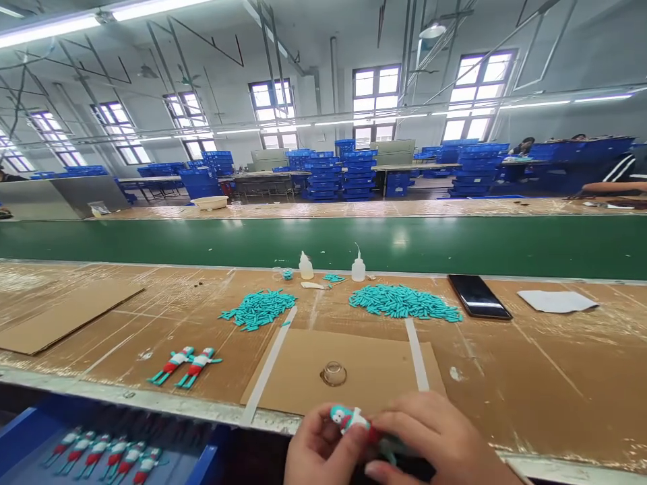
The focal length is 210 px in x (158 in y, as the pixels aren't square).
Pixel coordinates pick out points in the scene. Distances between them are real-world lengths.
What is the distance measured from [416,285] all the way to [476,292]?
0.433 feet

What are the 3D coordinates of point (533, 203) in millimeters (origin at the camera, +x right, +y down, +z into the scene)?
(1192, -293, 1212)

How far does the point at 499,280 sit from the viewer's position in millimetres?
555

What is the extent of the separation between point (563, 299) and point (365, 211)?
90.6 centimetres

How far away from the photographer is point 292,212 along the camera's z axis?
1334 millimetres

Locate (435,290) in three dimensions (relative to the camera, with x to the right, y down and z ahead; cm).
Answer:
(27.8, 15.6, 52.5)

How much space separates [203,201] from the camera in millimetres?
1626

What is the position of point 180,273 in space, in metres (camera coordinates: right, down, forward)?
(-0.473, 0.135, 0.691)

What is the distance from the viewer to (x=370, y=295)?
0.50 m

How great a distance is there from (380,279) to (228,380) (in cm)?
42.4

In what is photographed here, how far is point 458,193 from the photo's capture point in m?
4.02

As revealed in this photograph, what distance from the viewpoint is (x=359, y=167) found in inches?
140.52

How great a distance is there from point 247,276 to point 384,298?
40.2 cm

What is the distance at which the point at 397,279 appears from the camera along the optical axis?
0.57 metres

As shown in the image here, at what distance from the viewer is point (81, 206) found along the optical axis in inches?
63.38

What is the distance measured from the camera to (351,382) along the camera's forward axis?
323 millimetres
